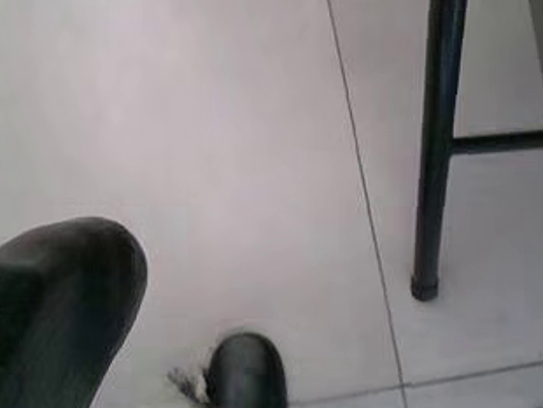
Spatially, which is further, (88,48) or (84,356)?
(88,48)

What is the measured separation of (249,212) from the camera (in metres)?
0.640

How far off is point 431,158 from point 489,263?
0.185 metres

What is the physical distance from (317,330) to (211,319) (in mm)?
96

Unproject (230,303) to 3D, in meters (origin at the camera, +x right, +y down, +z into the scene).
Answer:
(-0.036, 0.089, 0.638)

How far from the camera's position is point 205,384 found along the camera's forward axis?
630 mm

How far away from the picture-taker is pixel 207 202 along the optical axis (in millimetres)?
645

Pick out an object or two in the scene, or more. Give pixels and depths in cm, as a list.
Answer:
- black folding chair (442, 37): 40.3 cm

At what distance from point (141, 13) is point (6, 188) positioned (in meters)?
0.207

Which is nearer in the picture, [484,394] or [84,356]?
[84,356]

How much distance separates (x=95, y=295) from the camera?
8.9 cm

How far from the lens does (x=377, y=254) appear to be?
624 mm

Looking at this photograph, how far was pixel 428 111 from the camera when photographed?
1.446 feet

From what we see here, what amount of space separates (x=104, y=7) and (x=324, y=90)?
8.89 inches

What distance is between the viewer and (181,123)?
25.72 inches

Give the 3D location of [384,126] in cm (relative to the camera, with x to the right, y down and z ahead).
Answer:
(10.2, -6.9, 62.8)

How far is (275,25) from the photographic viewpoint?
2.127 feet
